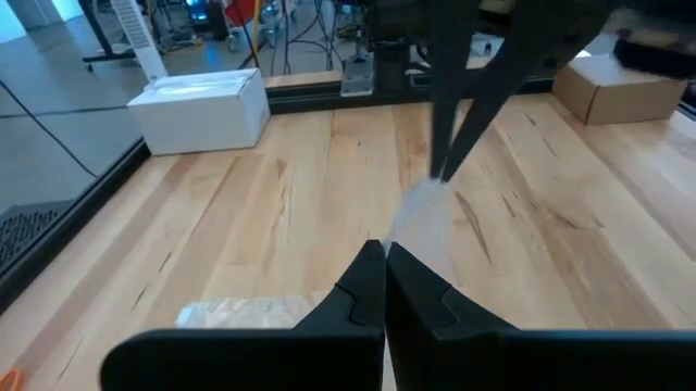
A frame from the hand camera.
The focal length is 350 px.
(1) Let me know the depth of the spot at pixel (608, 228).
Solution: Approximately 31.1 cm
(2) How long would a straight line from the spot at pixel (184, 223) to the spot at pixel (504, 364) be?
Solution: Approximately 39.9 cm
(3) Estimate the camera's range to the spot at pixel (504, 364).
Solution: Approximately 3.8 cm
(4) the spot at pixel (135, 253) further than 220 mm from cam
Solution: Yes
